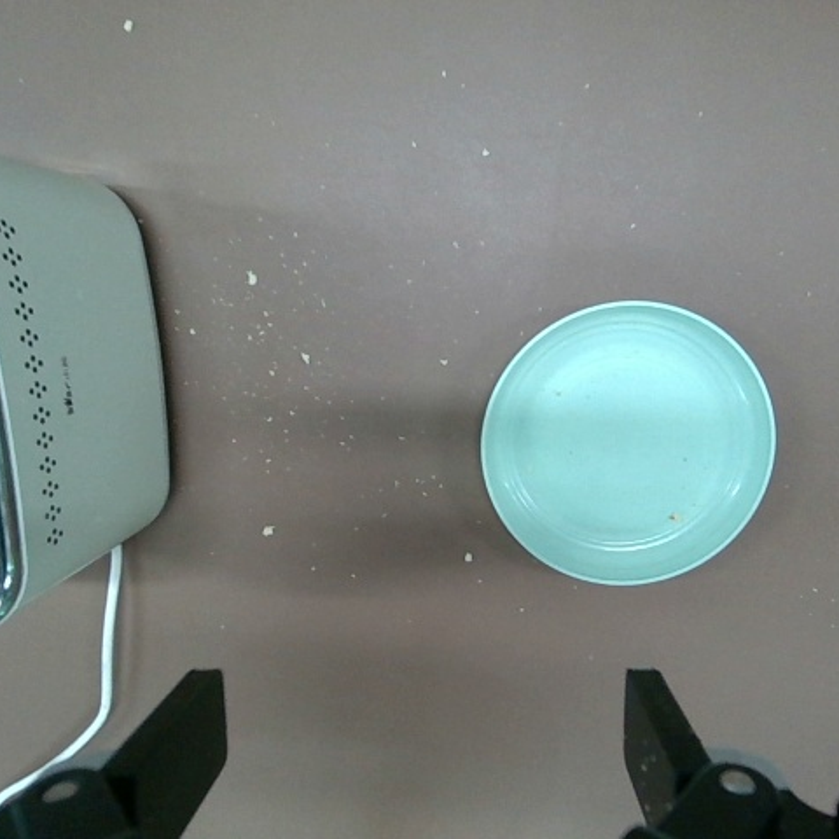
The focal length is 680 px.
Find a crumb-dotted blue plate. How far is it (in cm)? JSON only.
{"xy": [630, 432], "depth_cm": 48.0}
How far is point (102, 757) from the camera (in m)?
0.558
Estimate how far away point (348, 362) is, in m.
0.481
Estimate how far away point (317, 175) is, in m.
0.456
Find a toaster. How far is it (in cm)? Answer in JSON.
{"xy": [35, 401], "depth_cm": 34.1}
